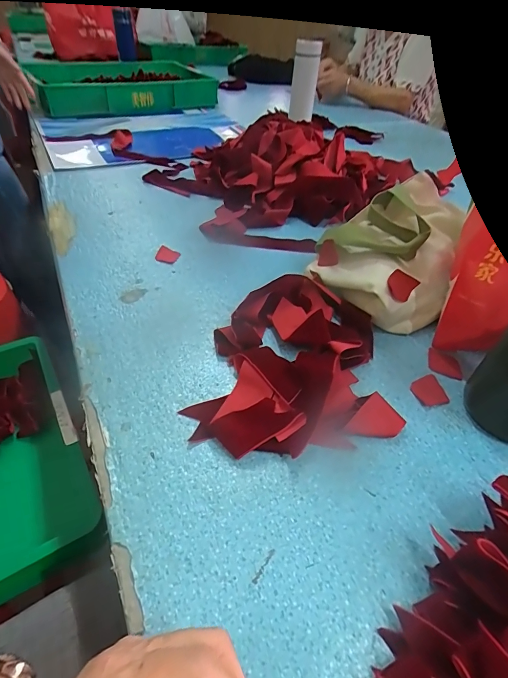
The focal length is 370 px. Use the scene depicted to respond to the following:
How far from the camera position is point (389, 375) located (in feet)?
1.313

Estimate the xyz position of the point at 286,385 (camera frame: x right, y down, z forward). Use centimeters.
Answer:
(3.2, 4.6, 36.1)

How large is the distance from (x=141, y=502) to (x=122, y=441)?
58 mm

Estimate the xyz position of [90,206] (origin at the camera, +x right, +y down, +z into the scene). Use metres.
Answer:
(-0.299, -0.241, 0.669)

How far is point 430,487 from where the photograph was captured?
309 millimetres

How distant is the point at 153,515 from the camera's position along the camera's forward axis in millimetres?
276

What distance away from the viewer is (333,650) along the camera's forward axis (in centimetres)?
22.6

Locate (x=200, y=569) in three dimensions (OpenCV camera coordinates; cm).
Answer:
(-3.7, 15.9, 25.2)

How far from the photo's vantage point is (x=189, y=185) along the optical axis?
2.464 feet

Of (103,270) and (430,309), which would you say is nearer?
(430,309)

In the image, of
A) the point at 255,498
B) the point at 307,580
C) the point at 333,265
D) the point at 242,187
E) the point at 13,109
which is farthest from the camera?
the point at 13,109

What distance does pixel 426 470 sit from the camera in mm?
320

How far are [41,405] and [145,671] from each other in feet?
1.742

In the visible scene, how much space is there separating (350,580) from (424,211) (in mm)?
457

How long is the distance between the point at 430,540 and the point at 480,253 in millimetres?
272

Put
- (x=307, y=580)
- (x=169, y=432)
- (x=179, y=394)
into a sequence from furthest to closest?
(x=179, y=394)
(x=169, y=432)
(x=307, y=580)

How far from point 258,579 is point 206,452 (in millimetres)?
104

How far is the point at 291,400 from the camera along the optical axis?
1.149 ft

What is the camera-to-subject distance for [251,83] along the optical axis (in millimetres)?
1502

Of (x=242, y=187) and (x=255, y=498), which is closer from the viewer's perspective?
(x=255, y=498)

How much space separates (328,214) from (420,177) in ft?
0.541

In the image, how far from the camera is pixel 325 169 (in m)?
0.655

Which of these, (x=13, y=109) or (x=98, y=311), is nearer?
(x=98, y=311)
